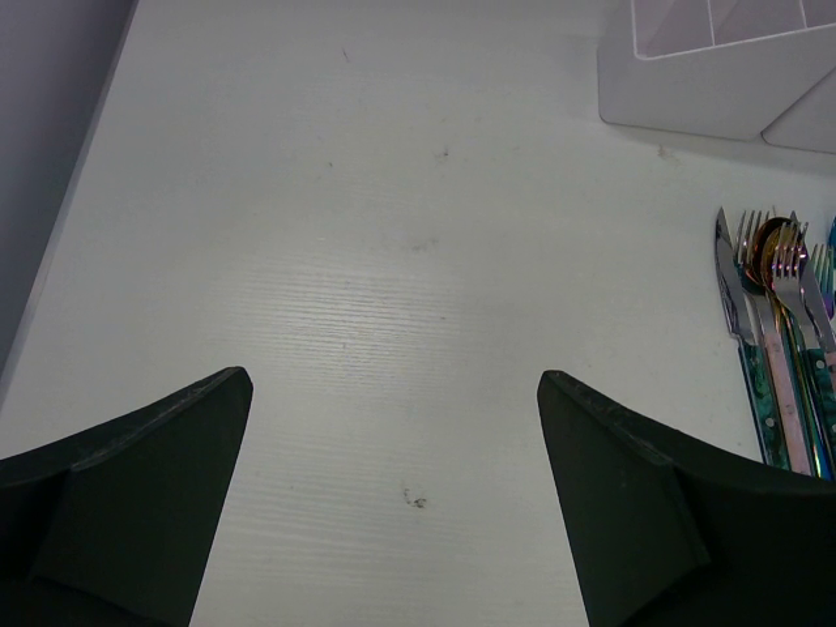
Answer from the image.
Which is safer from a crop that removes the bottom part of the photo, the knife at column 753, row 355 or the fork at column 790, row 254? the fork
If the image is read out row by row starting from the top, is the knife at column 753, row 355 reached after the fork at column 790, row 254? yes
